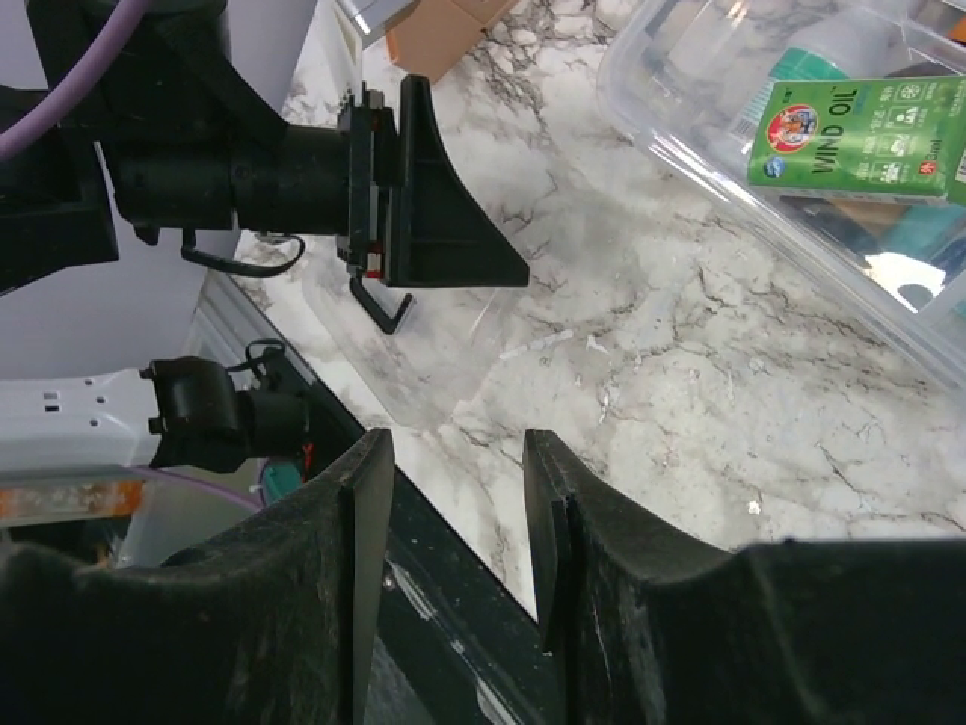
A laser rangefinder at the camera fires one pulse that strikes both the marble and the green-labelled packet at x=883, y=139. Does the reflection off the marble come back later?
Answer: Yes.
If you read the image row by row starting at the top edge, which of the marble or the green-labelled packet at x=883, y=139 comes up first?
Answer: The green-labelled packet.
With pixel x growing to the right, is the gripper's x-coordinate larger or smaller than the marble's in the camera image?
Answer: Smaller.
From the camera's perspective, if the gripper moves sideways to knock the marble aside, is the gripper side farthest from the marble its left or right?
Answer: Left.
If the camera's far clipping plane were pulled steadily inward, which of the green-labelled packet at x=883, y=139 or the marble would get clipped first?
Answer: The marble.
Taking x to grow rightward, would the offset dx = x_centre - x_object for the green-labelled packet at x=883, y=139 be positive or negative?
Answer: Negative.
